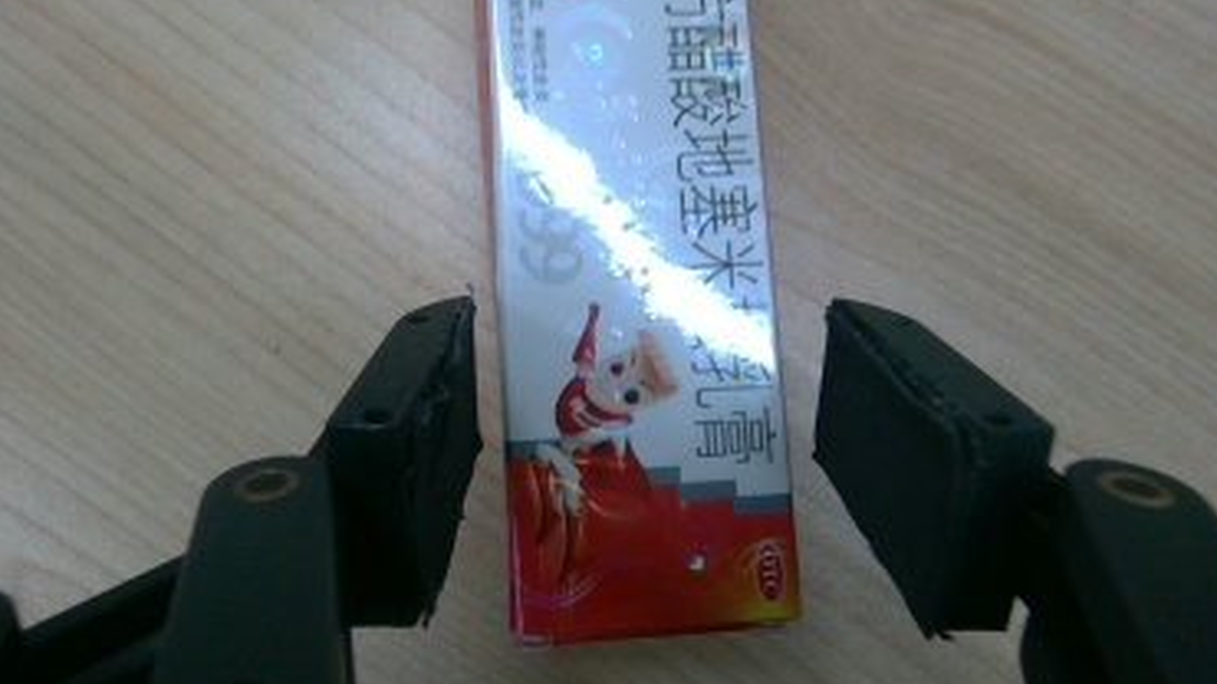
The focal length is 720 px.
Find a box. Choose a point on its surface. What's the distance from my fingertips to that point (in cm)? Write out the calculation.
Where the fingertips would meet: at (643, 360), depth ≈ 11.2 cm
Box: at (649, 494), depth ≈ 10.8 cm
Forward = object depth - fingertip depth = 10.8 - 11.2 = -0.4 cm
Right of the fingertips ≈ 0.1 cm
Down from the fingertips ≈ 2.0 cm
Total distance = sqrt(forward^2 + right^2 + down^2) = sqrt((-0.4)^2 + 0.1^2 + 2.0^2) = 2.0 cm
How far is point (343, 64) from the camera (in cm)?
13.1
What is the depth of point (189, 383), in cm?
12.4
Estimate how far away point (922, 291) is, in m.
0.129
